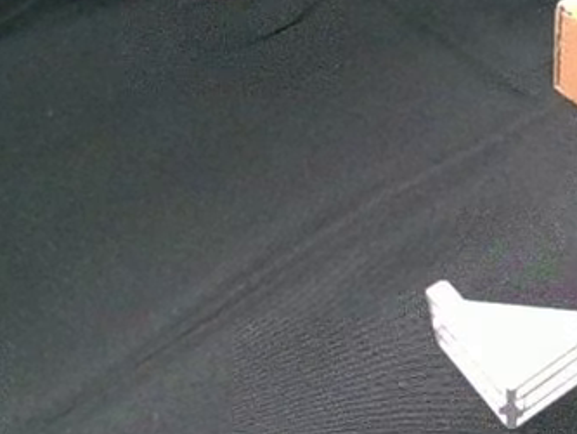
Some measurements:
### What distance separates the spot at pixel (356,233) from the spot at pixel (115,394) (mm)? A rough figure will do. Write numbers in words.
one hundred seven millimetres

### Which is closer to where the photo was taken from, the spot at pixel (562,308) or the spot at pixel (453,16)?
the spot at pixel (562,308)

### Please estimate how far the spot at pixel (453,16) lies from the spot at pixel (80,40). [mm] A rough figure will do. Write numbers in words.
one hundred ninety-eight millimetres

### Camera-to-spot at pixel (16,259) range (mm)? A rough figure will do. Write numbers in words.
three hundred one millimetres

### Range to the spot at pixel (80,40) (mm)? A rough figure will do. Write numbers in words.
three hundred eighty-seven millimetres

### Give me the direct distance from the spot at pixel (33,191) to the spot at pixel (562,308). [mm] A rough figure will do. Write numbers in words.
two hundred thirty-six millimetres

